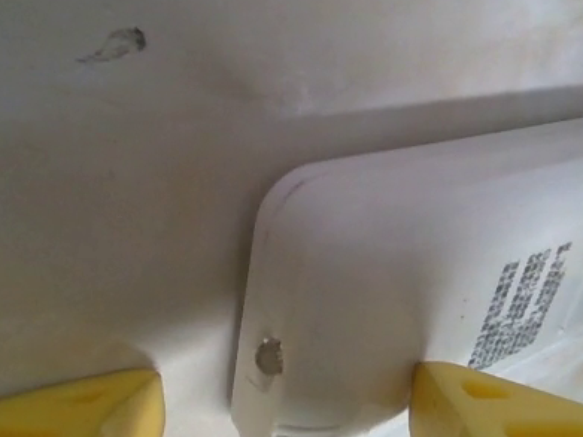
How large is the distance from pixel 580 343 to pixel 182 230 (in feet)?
0.50

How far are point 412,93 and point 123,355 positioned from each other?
0.06 m

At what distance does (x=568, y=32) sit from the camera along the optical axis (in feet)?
0.34

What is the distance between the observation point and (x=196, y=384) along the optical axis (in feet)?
0.32

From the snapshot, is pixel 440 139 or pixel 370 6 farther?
pixel 440 139

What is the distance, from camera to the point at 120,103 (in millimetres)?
65

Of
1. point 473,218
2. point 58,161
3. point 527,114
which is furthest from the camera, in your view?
point 527,114

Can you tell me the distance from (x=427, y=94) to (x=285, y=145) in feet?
0.09

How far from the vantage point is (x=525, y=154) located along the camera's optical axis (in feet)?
0.31

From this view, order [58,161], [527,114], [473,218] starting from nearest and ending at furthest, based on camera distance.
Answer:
[58,161], [473,218], [527,114]

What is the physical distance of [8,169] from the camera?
0.204 ft

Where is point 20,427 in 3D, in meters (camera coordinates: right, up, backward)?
(-0.033, -0.025, -0.072)

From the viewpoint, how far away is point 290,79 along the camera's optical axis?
7.6cm

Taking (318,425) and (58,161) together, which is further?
(318,425)

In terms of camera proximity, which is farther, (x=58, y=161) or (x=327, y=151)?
(x=327, y=151)

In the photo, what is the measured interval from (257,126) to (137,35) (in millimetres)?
21

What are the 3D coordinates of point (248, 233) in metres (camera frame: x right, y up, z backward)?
(-0.006, -0.002, -0.086)

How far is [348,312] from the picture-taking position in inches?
3.19

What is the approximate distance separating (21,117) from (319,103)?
0.127ft

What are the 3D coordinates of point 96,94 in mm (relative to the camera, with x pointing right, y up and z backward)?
(-21, 14, -63)

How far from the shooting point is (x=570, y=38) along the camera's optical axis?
10.4cm

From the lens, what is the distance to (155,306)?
0.275ft

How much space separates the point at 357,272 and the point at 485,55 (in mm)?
44
